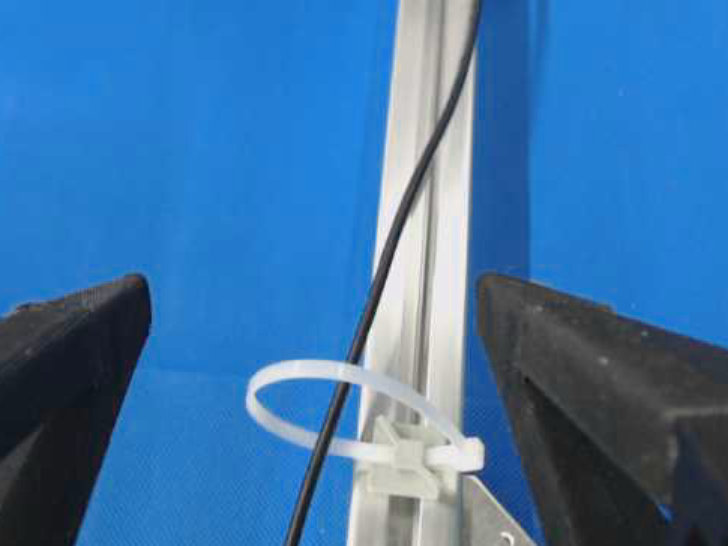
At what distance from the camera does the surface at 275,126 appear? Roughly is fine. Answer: 0.37 meters
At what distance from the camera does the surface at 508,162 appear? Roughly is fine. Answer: 0.36 meters
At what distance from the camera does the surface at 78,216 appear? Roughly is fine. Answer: 0.35 meters
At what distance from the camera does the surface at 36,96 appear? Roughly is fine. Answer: 0.38 meters
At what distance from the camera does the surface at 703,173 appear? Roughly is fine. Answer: 0.35 meters
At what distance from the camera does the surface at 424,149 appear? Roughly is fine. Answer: 0.33 meters
